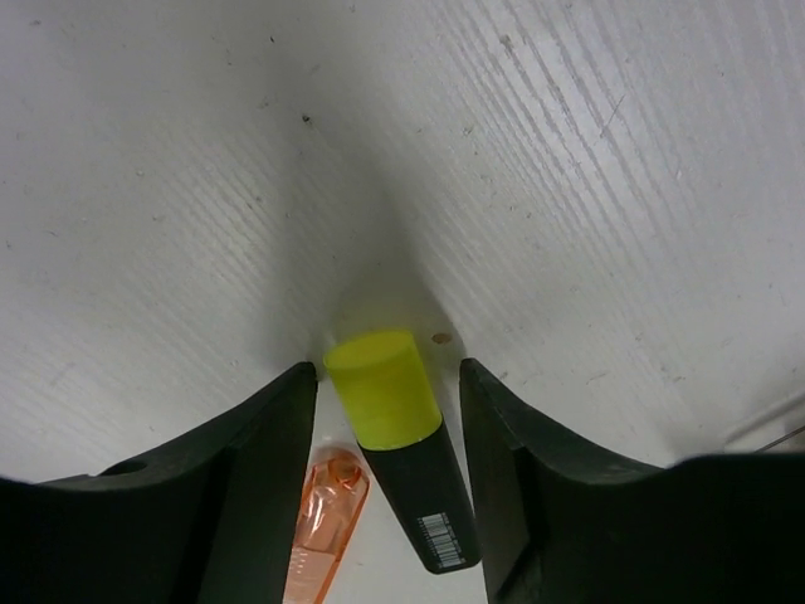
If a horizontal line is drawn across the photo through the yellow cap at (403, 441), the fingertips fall above it.
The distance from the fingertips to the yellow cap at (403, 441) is 2.2 centimeters.
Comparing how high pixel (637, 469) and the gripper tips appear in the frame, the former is lower.
